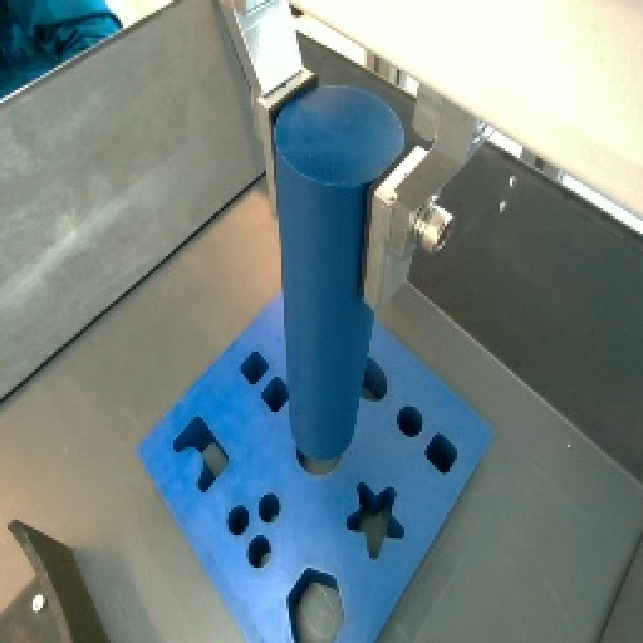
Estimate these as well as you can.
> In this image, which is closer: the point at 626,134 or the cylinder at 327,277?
the point at 626,134
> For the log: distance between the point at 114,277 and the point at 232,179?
7.5 inches
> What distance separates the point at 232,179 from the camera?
22.5 inches
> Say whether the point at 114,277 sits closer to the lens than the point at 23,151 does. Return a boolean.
false
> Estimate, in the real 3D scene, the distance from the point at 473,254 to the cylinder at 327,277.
12.4 inches
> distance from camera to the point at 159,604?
13.7 inches
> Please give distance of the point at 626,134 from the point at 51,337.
21.6 inches
